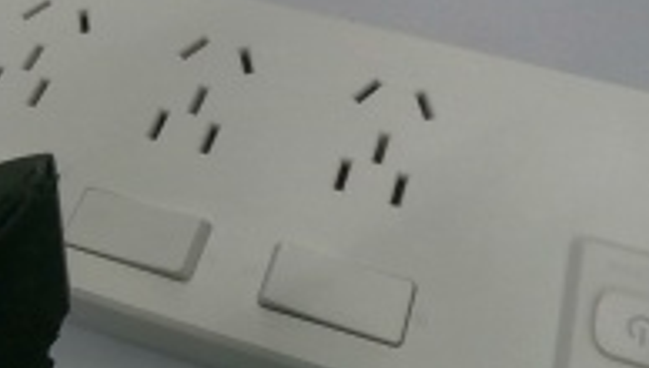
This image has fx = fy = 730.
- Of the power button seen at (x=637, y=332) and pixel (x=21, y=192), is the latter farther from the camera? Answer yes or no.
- no
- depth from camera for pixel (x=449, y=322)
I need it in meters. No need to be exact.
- 0.15 meters
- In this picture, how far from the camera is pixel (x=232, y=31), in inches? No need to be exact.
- 7 inches
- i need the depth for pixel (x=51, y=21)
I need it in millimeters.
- 179 millimeters
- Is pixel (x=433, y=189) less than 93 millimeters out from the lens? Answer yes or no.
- no
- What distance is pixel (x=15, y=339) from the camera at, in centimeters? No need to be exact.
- 8 centimeters
